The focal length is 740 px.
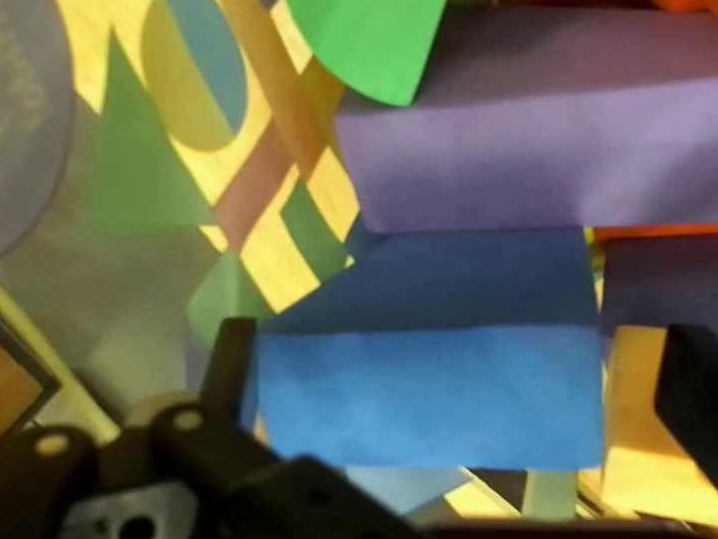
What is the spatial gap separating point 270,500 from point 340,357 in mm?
73

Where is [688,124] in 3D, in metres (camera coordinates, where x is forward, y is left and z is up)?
(0.164, -0.072, 0.032)

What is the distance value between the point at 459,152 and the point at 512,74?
0.86 inches

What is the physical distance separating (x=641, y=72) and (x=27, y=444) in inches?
5.63

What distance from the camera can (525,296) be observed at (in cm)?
16.0

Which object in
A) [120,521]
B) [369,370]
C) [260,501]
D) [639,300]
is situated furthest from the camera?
[639,300]

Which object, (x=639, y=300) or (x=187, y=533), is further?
(x=639, y=300)

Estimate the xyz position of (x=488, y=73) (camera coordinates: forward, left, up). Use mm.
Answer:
(180, -31, 47)

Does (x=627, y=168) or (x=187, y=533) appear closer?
(x=187, y=533)

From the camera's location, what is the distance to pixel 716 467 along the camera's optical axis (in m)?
0.141

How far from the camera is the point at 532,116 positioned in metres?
0.171

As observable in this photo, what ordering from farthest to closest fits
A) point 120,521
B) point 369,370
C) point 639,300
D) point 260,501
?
point 639,300 → point 369,370 → point 120,521 → point 260,501

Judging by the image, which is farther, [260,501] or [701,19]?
[701,19]

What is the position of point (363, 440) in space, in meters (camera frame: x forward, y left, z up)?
(0.166, -0.001, -0.038)

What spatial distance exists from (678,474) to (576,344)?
0.060 m

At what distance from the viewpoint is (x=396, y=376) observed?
6.25 inches

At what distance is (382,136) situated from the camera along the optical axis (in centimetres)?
18.4

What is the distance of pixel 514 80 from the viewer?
0.175 meters

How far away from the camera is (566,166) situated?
176 millimetres

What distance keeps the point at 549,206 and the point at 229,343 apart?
0.293ft

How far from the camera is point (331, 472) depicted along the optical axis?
0.309 ft

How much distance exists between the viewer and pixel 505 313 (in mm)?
155

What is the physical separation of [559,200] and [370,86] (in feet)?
0.176
